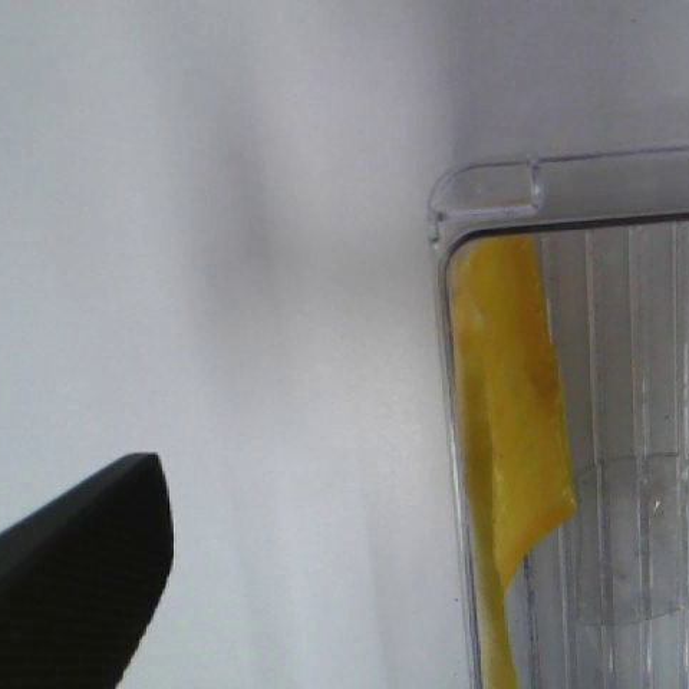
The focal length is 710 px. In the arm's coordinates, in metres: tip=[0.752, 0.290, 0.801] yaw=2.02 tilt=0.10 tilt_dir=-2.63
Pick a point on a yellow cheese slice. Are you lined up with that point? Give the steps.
Yellow cheese slice: pixel (508, 386)
Going straight down, the gripper lands at: (440, 362)
Error right in the image ≈ 0.014 m
Error up in the image ≈ 0.006 m (measured in the arm's xy plane; from this camera angle, the point appears below the landing spot)
Image right, in the arm's axes = (cos(yaw), sin(yaw)) = (cos(2.02), sin(2.02)) = (-0.434, 0.901)
Image up, in the arm's axes = (-sin(yaw), cos(yaw)) = (-0.901, -0.434)
Move = error right × image right + error up × image up = 0.014 × (-0.434, 0.901) + 0.006 × (-0.901, -0.434) = (-0.011, 0.010) m
Goal = tip + move = (0.752, 0.290) + (-0.011, 0.010) = (0.741, 0.300) m
Length of the move = √((-0.011)² + 0.010²) = 0.015 m
Lined up (within 0.02 m)? 0.015 < 0.02, so yes
